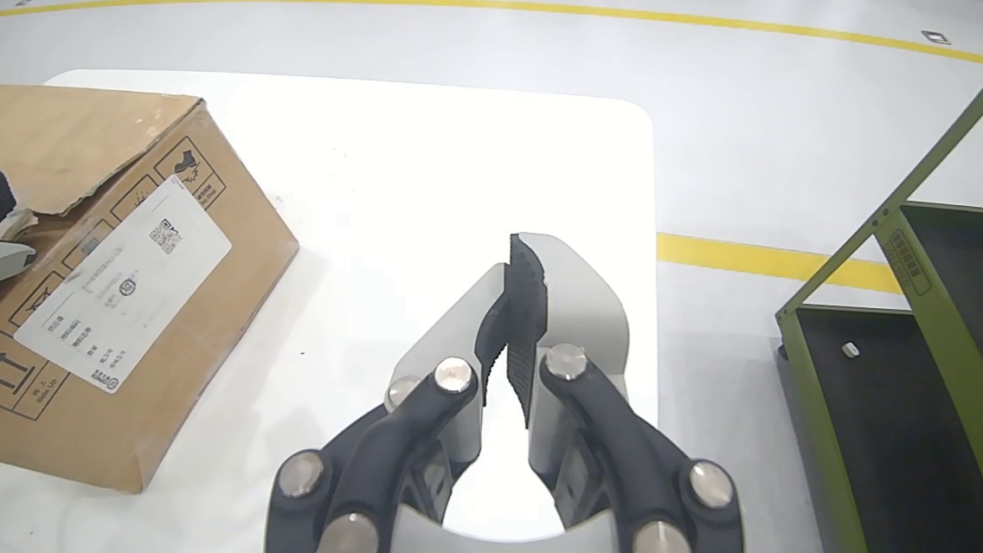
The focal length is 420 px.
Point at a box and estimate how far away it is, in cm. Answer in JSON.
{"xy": [124, 239], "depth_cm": 25.1}
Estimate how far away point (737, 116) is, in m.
1.541
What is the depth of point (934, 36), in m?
1.955
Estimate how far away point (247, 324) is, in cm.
36.8
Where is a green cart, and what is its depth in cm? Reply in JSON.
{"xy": [929, 311], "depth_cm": 54.5}
